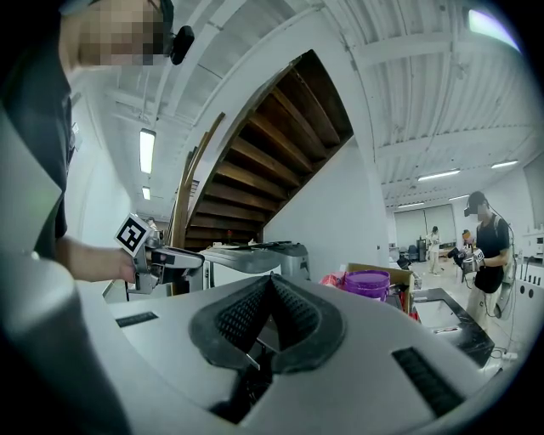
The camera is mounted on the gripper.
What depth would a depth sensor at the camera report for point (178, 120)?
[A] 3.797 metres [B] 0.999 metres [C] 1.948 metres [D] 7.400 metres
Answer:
[B]
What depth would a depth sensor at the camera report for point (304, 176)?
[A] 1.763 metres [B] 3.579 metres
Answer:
[A]
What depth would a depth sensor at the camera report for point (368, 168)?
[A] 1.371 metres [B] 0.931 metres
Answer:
[A]
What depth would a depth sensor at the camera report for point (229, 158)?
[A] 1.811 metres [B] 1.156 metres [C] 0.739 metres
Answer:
[B]
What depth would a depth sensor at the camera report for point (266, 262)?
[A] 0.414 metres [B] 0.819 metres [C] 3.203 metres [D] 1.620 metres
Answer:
[B]
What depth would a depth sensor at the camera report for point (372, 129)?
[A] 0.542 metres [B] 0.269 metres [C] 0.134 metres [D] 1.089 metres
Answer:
[D]
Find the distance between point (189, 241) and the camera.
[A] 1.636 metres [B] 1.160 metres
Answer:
[A]
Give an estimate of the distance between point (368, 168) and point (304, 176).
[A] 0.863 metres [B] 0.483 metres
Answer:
[A]
